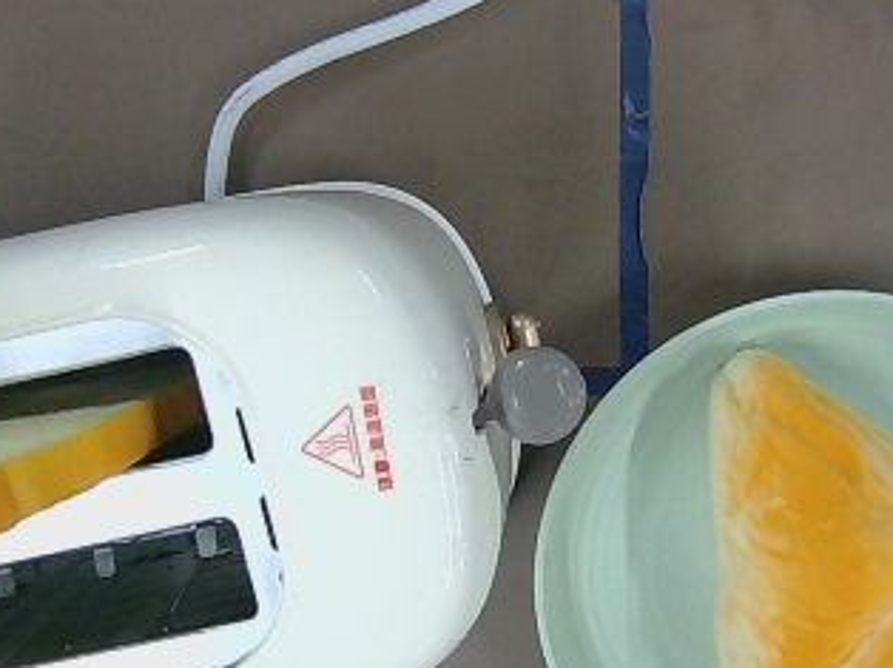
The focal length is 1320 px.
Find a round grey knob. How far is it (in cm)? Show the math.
Pixel: (533, 396)
Edges: (517, 441), (557, 350)
Size in pixels = sqrt((557 - 517)^2 + (441 - 350)^2) = 99 px
Real size: about 2.4 cm
Distance = focal length * real size / size in pixels = 1320 * 2.4 / 99 = 32.0 cm
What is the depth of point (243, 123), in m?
0.44
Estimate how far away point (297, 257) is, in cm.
29.4
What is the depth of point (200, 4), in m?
0.43
